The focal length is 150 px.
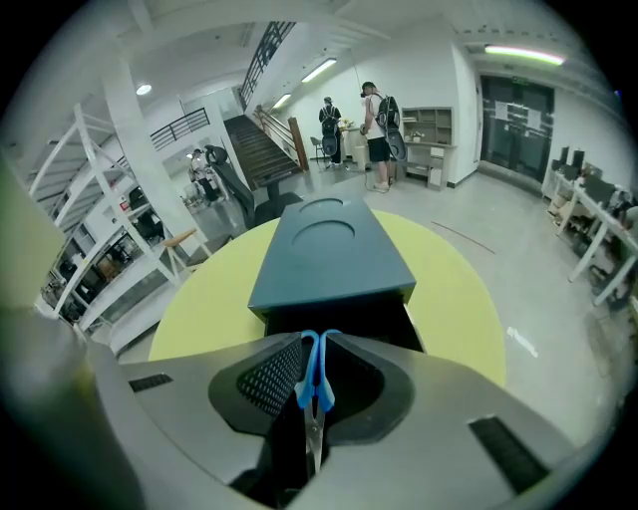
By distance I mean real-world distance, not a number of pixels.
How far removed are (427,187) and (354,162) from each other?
1566 mm

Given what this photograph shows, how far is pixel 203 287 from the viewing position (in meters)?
0.279

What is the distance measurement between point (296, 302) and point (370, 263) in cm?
7.2

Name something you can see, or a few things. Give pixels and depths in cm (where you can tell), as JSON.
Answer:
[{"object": "container", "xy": [334, 254], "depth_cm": 15.0}, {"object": "round yellow table", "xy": [454, 300], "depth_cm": 14.0}, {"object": "scissors", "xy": [314, 393]}]

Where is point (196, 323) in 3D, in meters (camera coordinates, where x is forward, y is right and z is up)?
(0.217, -0.217, -0.119)

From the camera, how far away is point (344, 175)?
7.033 feet

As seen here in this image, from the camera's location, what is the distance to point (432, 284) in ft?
0.536

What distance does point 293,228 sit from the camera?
207 mm

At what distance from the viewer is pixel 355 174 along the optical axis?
6.787 feet

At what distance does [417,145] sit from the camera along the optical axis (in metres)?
1.695

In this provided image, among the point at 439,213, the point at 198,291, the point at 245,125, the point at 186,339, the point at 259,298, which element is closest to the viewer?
the point at 259,298

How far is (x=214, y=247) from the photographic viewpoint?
1.096m

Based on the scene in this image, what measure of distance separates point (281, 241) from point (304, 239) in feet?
0.102

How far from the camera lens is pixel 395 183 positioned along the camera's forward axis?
7.049 feet

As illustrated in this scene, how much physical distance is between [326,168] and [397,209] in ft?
6.266

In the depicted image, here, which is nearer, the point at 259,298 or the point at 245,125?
the point at 259,298

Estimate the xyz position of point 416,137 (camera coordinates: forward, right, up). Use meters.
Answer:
(1.753, 1.592, 1.918)

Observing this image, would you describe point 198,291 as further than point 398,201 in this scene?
No
